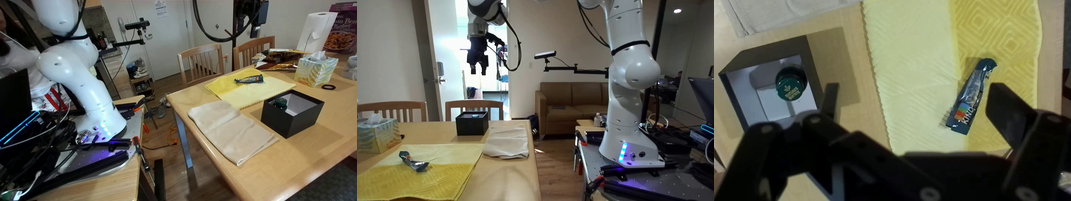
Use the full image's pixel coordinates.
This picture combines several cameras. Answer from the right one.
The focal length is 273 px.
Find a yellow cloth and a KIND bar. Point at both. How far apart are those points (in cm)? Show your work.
Yellow cloth: at (914, 63), depth ≈ 53.0 cm
KIND bar: at (969, 100), depth ≈ 54.9 cm
Gap across the image ≈ 13.6 cm
Depth gap = 54.9 - 53.0 = 1.9 cm
Distance = √(gap across the image² + depth gap²) = √(13.6² + 1.9²) = 13.7 cm
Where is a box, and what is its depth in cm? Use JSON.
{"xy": [773, 49], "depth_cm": 44.9}
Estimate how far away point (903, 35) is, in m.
0.509
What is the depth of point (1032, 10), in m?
0.524
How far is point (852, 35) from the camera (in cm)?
50.5
